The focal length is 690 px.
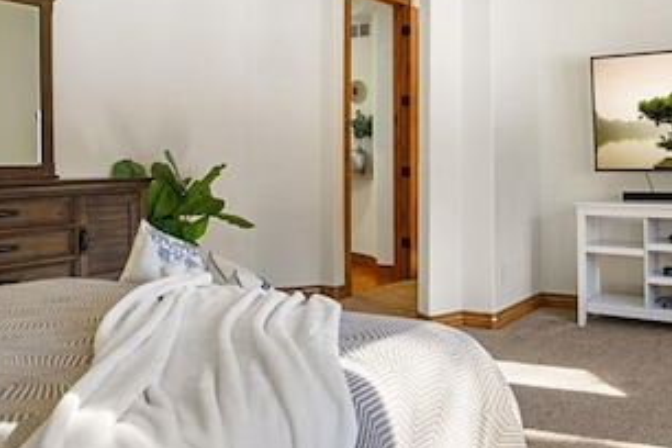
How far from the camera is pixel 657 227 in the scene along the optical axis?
157 inches

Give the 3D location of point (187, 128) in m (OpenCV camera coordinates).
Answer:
(-0.91, -0.63, 4.64)

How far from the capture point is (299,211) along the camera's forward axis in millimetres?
5177

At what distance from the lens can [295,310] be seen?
1.62 metres

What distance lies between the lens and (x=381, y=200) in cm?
660

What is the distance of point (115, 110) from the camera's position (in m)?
4.25

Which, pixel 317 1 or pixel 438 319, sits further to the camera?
pixel 317 1

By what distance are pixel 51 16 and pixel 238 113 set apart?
1390 mm

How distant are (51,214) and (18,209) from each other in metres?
0.15

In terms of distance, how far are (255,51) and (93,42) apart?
120 centimetres

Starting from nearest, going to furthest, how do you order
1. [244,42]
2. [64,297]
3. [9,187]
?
[64,297]
[9,187]
[244,42]

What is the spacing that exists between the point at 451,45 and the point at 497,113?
0.51 meters

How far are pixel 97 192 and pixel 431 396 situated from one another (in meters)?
2.67

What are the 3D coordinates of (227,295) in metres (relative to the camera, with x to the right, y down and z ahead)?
(-0.24, 0.16, 1.74)

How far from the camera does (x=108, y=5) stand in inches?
164

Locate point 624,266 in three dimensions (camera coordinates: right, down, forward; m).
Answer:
(1.88, 0.29, 4.27)

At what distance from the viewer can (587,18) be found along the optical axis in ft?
14.1

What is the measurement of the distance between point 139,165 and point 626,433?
2.99m

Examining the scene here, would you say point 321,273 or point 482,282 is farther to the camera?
point 321,273

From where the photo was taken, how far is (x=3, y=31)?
369 centimetres

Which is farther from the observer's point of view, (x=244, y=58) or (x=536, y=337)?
(x=244, y=58)

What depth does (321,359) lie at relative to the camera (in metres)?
1.29

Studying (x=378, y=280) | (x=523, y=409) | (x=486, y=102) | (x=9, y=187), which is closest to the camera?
(x=523, y=409)
